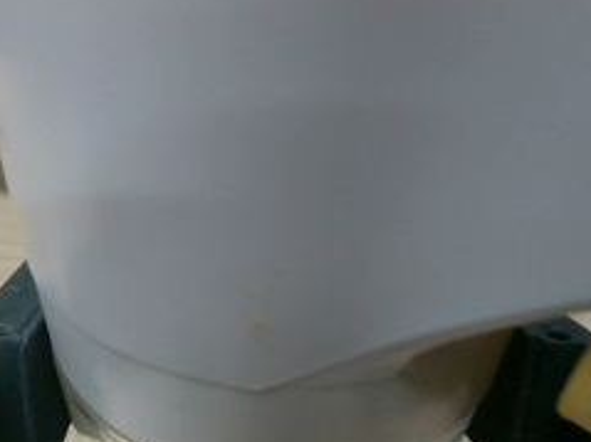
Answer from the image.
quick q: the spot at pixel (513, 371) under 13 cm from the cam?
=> Yes.
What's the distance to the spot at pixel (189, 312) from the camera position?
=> It's roughly 5.3 cm from the lens.
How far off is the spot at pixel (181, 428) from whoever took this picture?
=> It's 6.3 cm away.
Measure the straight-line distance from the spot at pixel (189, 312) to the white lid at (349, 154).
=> It comes to 2.3 cm.
